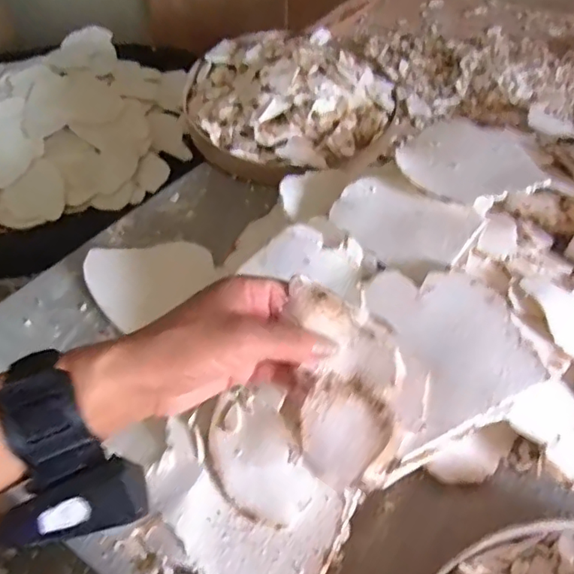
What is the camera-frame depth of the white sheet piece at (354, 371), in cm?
32.0
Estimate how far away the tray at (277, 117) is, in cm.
76.4
